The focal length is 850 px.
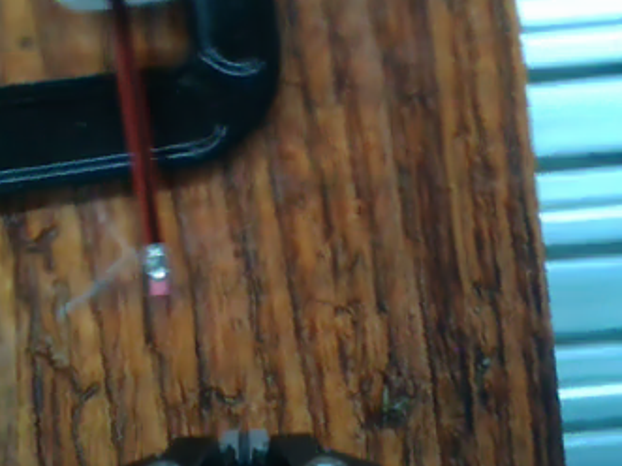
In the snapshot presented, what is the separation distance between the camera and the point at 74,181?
35.7 centimetres

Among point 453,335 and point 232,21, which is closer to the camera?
point 232,21

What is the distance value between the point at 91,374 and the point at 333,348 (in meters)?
0.108

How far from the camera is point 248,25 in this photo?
358mm

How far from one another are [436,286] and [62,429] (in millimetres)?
178

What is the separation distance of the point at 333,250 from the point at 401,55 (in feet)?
0.302

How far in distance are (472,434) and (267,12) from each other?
0.208 m

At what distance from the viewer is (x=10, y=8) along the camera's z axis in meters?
0.361

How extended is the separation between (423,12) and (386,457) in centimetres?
19.9

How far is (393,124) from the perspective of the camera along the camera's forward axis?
0.380 metres

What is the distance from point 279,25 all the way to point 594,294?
186 mm

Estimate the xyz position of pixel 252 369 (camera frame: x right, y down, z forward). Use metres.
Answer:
(-0.026, 0.061, 0.379)

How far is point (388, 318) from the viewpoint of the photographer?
0.384m

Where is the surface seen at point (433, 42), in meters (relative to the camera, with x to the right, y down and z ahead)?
(0.054, -0.085, 0.380)

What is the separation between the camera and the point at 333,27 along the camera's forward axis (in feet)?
1.232

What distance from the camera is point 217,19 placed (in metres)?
0.356

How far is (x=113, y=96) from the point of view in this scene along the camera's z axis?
354 mm

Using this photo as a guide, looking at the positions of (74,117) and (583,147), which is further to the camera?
(583,147)

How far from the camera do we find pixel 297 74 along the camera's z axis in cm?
37.5

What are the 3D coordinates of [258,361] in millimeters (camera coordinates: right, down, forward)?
(-24, 57, 379)

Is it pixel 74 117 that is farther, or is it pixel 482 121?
pixel 482 121
